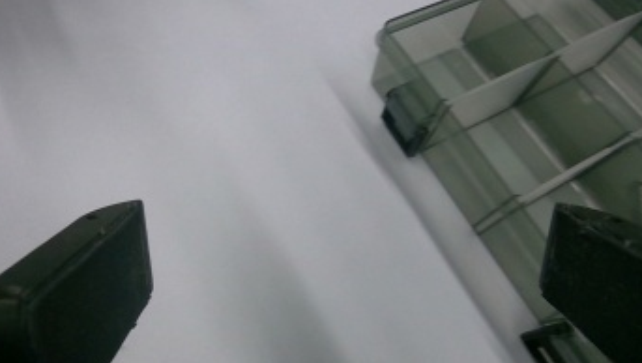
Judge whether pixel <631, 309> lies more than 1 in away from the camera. yep
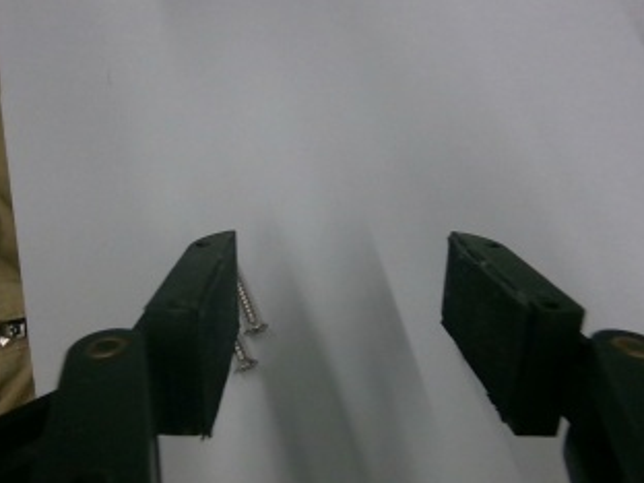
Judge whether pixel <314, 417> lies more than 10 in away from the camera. nope
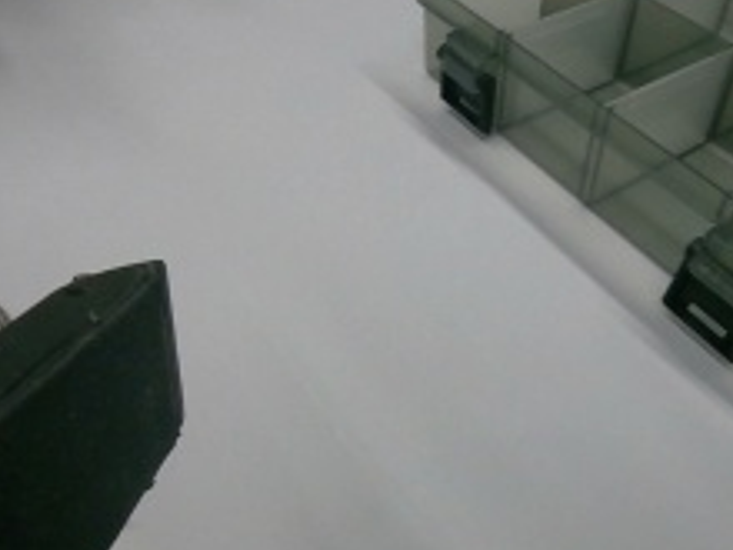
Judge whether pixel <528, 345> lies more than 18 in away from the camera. nope
